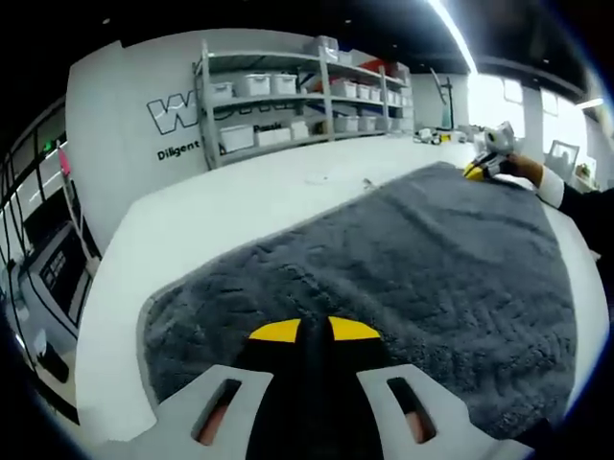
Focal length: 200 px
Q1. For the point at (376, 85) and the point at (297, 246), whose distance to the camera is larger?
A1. The point at (376, 85), I'd say.

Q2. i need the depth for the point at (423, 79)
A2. Approximately 3.94 metres.

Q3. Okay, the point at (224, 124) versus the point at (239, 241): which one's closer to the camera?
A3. Should be the point at (239, 241).

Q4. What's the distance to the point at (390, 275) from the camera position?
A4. About 0.15 metres.

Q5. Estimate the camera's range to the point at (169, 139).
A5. Roughly 1.74 metres from the viewpoint.

